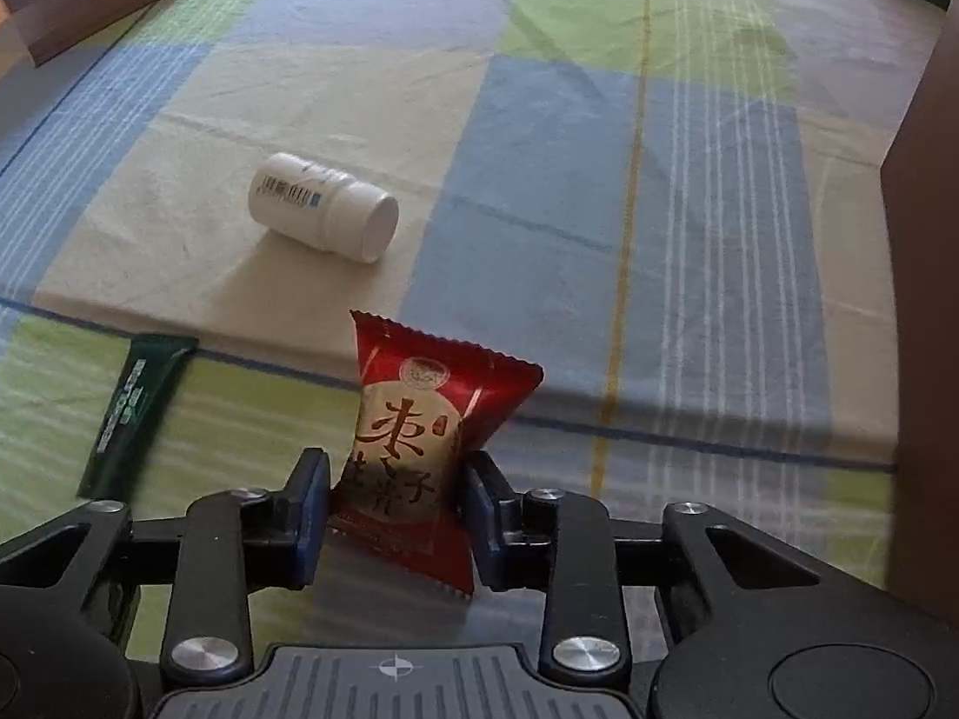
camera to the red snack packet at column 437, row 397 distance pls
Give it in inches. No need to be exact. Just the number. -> 5
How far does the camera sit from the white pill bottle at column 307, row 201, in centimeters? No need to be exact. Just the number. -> 21
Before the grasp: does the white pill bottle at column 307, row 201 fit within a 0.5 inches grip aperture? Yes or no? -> no
